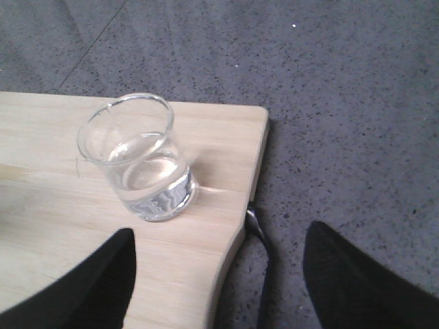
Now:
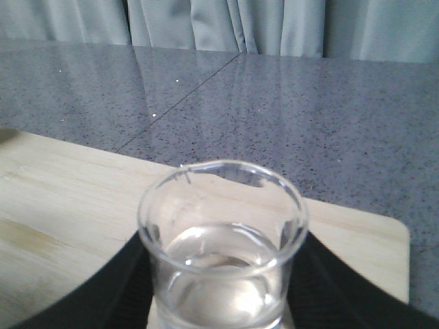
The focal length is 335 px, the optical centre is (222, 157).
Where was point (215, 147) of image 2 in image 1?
[139, 71]
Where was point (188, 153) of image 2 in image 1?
[117, 81]
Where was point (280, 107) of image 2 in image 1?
[193, 22]
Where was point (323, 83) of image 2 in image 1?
out of view
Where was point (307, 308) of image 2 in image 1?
on the gripper
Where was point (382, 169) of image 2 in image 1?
[268, 67]
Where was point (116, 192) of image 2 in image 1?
[62, 126]
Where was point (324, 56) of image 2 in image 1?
out of view
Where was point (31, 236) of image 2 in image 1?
[8, 170]
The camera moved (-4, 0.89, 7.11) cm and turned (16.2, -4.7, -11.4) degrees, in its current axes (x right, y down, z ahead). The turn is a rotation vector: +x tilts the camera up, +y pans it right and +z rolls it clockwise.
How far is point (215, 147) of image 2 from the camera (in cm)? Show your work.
Match in image 1: (139, 71)
Lens distortion: small
Without the rotation = (139, 71) rotated by (-16.2, 4.7, 11.4) degrees = (179, 156)
Disparity in x = 179 - 215 = -36 px
Pixels from centre = 179 - 222 = -43 px
Depth = (focal length × move right - pixels from centre × move ahead) / disparity = (335 × (-4) - (-43) × 7.11) / (-36) = (-1340 - (-305.73)) / (-36) = -1034.27 / (-36) = 28.7 cm
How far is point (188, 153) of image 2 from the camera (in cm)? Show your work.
Match in image 1: (117, 81)
Lens distortion: small
Without the rotation = (117, 81) rotated by (-16.2, 4.7, 11.4) degrees = (156, 161)
Disparity in x = 156 - 188 = -32 px
Pixels from centre = 156 - 222 = -66 px
Depth = (focal length × move right - pixels from centre × move ahead) / disparity = (335 × (-4) - (-66) × 7.11) / (-32) = (-1340 - (-469.26)) / (-32) = -870.74 / (-32) = 27.2 cm
